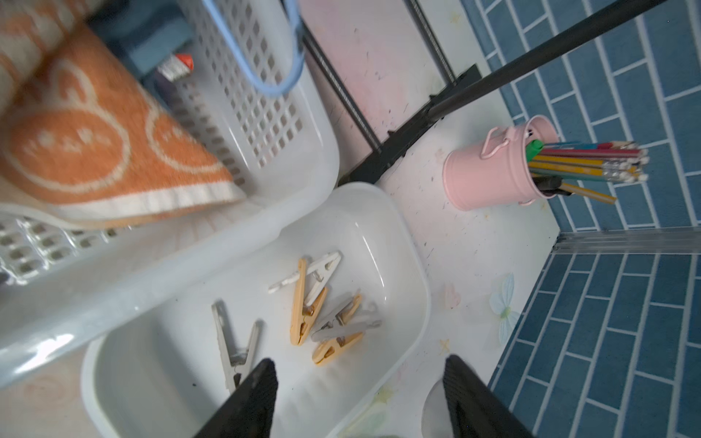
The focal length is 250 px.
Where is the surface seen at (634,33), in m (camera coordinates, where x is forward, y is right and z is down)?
(0.343, 0.391, -0.253)

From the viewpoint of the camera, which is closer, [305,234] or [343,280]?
[305,234]

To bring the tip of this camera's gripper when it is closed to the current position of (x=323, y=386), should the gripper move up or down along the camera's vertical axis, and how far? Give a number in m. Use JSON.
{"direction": "down", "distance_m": 0.094}

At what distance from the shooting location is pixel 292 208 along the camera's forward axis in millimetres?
151

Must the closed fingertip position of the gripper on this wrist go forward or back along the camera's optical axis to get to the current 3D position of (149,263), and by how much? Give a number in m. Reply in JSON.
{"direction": "forward", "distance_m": 0.028}

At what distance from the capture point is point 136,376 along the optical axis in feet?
0.550

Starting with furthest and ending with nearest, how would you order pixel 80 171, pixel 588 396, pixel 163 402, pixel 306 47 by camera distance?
1. pixel 588 396
2. pixel 306 47
3. pixel 163 402
4. pixel 80 171

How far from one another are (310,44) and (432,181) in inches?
8.81

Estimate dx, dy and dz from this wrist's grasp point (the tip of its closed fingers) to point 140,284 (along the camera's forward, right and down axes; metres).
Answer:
(0.019, -0.100, -0.026)

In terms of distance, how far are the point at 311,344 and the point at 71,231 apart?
0.210 metres

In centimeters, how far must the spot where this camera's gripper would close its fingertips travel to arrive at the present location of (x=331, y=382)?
17.1

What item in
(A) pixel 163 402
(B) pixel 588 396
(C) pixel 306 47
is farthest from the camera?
(B) pixel 588 396

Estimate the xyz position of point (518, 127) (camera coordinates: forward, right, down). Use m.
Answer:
(0.286, 0.191, -0.109)

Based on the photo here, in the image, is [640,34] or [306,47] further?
[640,34]

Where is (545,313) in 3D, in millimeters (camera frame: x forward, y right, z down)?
(497, 388, 163)

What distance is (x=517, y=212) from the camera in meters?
0.468

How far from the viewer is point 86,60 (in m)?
0.141

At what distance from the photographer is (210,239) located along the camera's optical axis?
13.1cm

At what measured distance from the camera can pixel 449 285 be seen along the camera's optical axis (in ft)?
1.203

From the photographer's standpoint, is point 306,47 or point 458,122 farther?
point 458,122

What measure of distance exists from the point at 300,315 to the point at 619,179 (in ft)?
1.101

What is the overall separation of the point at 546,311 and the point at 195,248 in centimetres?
62.2

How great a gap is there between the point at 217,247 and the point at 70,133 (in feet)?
0.335

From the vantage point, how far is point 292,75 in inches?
6.21

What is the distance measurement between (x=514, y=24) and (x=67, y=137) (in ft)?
1.932

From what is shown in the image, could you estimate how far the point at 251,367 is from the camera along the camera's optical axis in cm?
22.5

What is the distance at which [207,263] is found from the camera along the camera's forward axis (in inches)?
5.04
